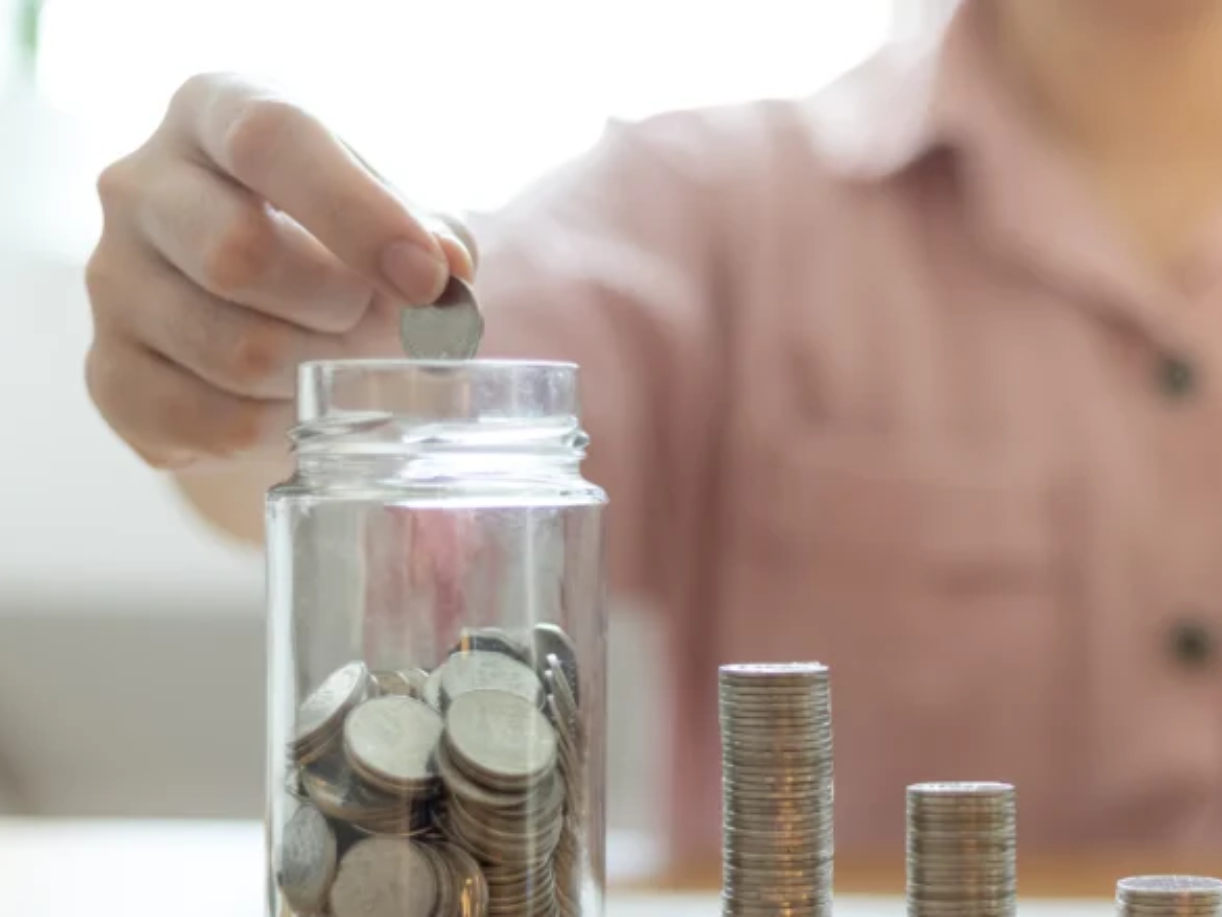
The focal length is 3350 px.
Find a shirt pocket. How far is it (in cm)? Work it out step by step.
Location: (907, 606)
Edge pixels: (790, 443), (1035, 786)
Size in pixels = sqrt((1035 - 790)**2 + (786 - 443)**2) = 422 px
Real size ~ 13.7 cm
Depth = focal length * real size / size in pixels = 3350 * 13.7 / 422 = 108.8 cm
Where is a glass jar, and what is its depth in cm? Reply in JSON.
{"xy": [433, 746], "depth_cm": 57.9}
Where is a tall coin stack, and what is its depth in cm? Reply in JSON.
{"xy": [776, 890], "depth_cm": 59.9}
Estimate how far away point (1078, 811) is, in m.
1.074
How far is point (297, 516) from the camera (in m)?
0.613
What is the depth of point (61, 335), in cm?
153.3
